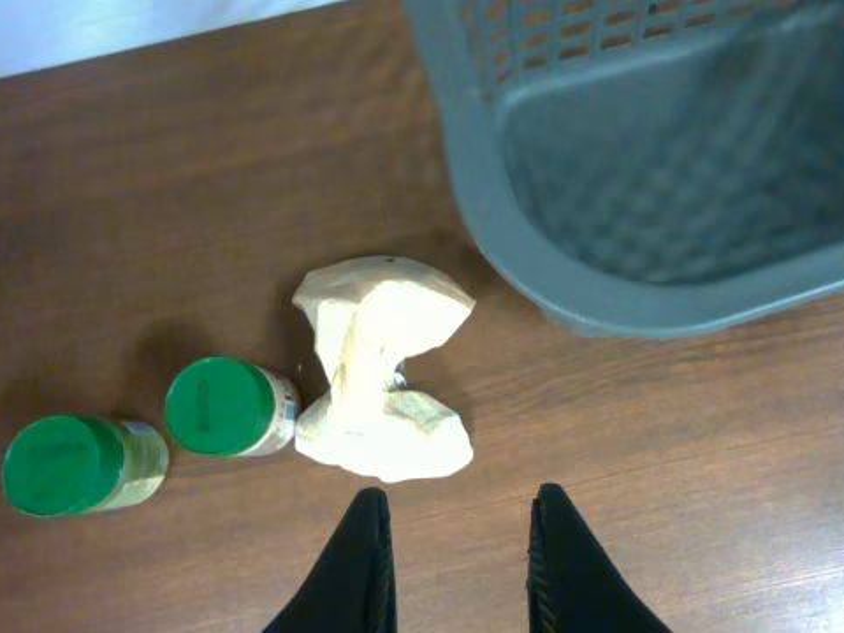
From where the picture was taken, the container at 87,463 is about 15 in away.
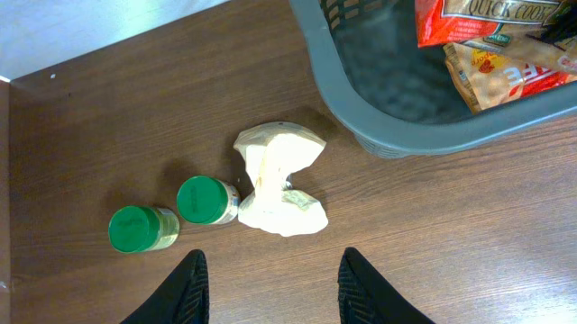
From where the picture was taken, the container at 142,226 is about 16 in away.
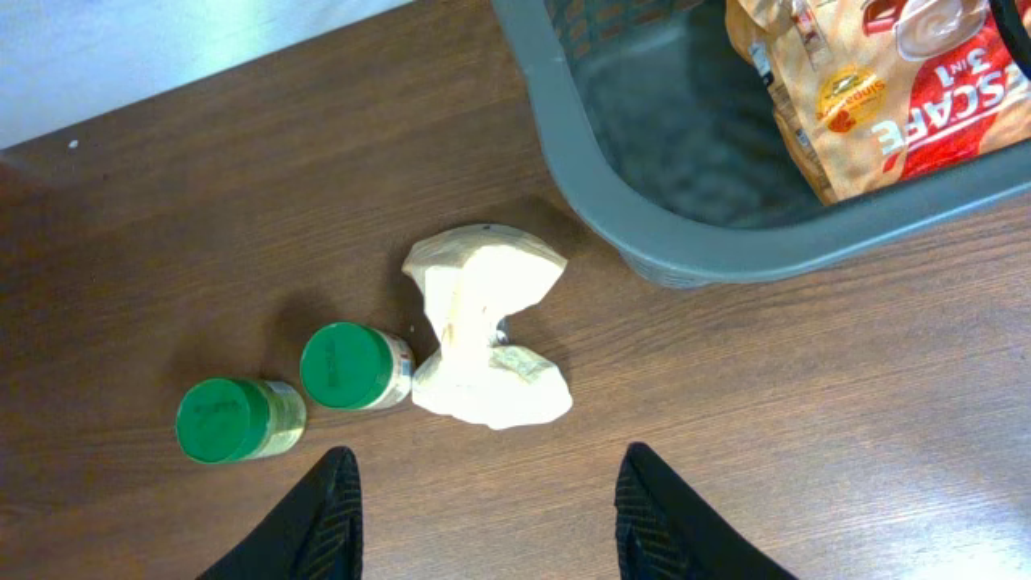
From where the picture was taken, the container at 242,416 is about 16 in away.
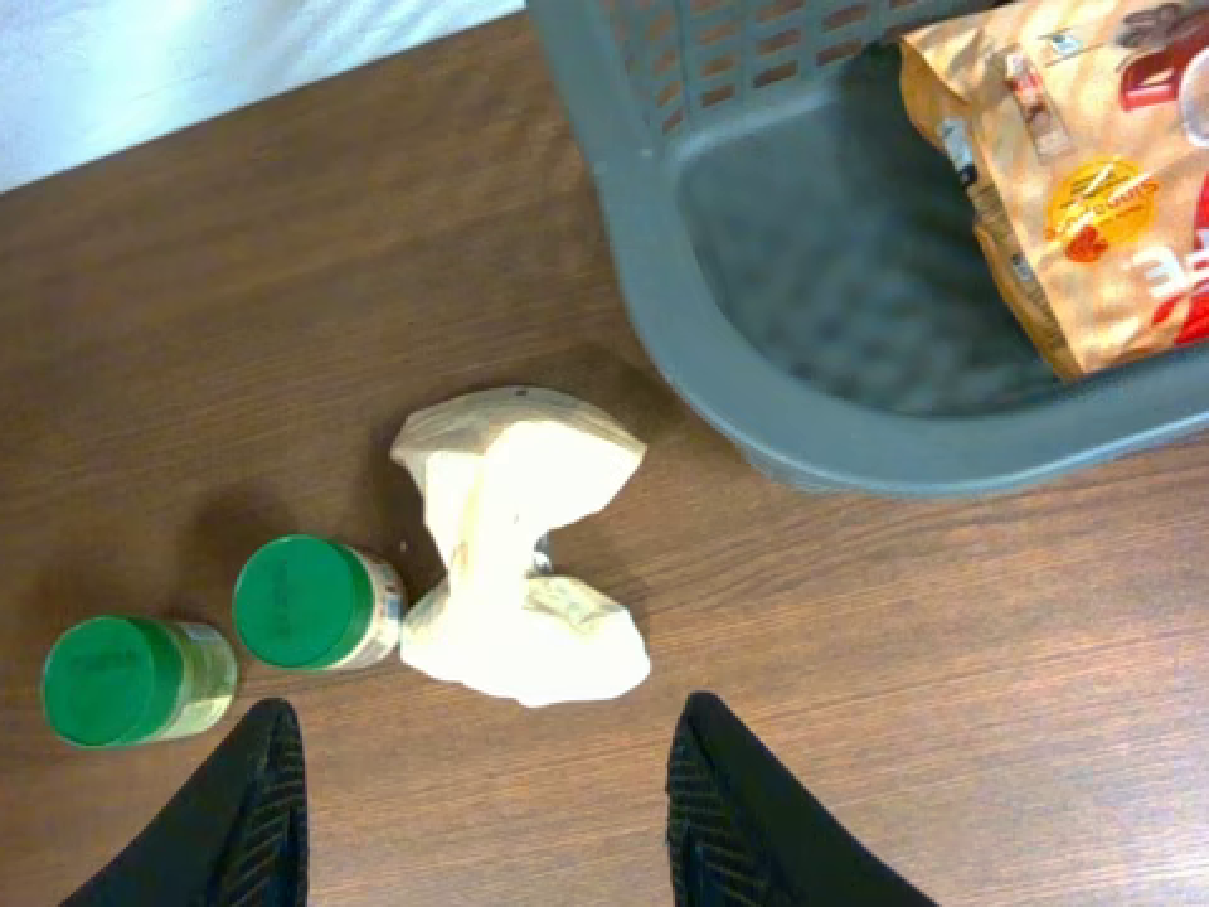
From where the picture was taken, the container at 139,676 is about 16 in away.
